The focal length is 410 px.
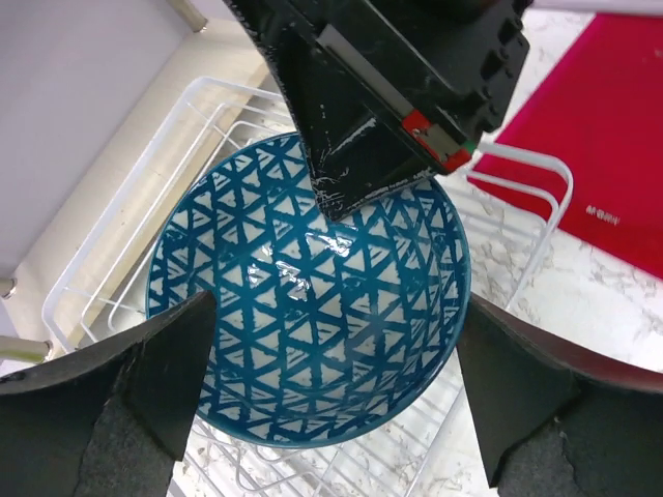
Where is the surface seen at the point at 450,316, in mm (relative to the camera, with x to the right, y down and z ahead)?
(38, 22, 136)

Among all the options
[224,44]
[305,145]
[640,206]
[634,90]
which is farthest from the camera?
[224,44]

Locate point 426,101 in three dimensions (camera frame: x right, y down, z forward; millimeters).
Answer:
(21, -35, 96)

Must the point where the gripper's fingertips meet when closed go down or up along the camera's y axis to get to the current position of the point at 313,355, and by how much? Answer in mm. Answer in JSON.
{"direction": "down", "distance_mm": 26}

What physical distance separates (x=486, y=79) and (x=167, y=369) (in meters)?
0.114

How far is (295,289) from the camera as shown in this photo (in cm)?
18.7

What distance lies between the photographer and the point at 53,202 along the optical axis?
57.3cm

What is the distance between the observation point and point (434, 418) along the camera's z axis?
32.2 cm

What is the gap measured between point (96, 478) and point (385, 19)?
109 millimetres

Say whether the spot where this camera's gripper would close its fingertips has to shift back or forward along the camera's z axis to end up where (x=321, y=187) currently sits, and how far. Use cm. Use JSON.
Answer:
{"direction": "forward", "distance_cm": 2.0}

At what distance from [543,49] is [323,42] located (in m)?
0.395

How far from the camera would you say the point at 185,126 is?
51.2 cm

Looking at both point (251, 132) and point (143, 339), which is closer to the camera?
point (143, 339)

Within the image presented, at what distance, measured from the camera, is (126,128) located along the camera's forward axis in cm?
57.8

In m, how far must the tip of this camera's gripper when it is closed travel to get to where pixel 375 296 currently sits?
0.032

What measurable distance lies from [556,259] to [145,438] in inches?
12.64

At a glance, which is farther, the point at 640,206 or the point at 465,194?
the point at 465,194

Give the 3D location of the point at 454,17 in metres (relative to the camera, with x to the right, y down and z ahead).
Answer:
(0.028, -0.055, 0.095)

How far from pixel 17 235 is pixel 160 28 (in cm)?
35.4

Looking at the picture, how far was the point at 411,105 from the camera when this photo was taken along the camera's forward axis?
0.099 meters

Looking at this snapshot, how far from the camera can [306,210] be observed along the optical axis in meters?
0.186

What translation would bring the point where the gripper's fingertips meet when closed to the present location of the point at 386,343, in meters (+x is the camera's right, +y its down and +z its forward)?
(0.022, 0.019, 0.015)

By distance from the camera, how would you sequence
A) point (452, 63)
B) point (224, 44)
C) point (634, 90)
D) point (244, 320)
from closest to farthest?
1. point (452, 63)
2. point (244, 320)
3. point (634, 90)
4. point (224, 44)

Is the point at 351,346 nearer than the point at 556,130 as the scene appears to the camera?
Yes

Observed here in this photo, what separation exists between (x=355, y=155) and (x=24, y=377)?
11.3 centimetres

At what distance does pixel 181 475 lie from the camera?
15.85 inches

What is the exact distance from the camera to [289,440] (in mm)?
114
